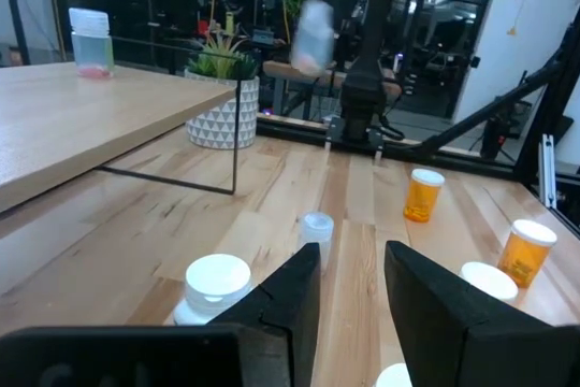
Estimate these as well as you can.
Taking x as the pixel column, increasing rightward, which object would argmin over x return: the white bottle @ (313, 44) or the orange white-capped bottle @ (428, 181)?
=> the white bottle
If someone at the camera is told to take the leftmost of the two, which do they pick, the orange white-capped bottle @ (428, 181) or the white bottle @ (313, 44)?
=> the white bottle
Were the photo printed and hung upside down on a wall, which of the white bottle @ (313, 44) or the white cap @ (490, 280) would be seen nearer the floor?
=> the white bottle
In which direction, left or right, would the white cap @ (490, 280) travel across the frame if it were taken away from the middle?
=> right
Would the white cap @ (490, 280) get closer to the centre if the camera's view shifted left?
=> no
